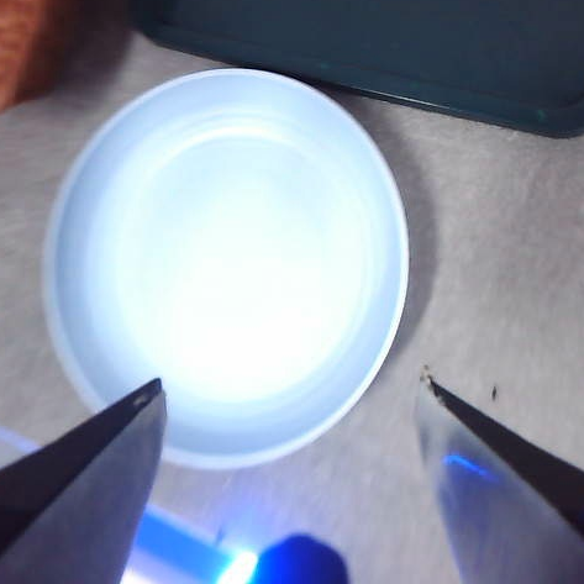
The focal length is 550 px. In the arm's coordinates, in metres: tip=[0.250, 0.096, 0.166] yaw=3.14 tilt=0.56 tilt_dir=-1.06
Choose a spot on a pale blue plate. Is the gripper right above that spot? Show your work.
Pale blue plate: pixel (85, 350)
Going straight down, the gripper lands at: (371, 371)
Error right in the image ≈ -0.168 m
Error up in the image ≈ 0.008 m
Image right, in the arm's axes = (cos(yaw), sin(yaw)) = (cos(3.14), sin(3.14)) = (-1.000, 0.002)
Image up, in the arm's axes = (-sin(yaw), cos(yaw)) = (-0.002, -1.000)
Move = error right * image right + error up * image up = -0.168 * (-1.000, 0.002) + 0.008 * (-0.002, -1.000) = (0.168, -0.008) m
Target = tip + move = (0.250, 0.096) + (0.168, -0.008) = (0.418, 0.088) m
Length of the move = sqrt(0.168^2 + (-0.008)^2) = 0.168 m
Lined up (within 0.02 m)? 0.168 >= 0.02, so no
